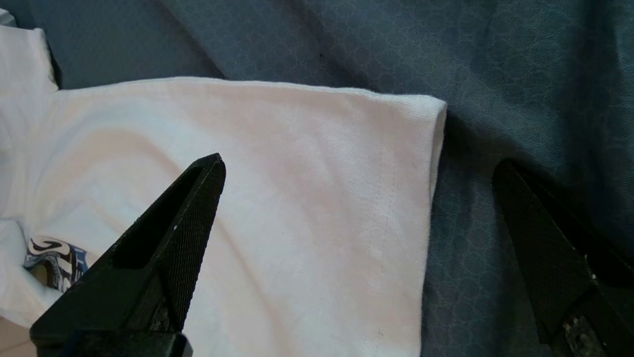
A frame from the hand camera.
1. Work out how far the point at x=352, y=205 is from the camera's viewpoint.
0.151 metres
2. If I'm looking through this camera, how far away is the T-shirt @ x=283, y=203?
0.182 metres
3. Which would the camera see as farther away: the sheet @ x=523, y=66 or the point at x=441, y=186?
the point at x=441, y=186
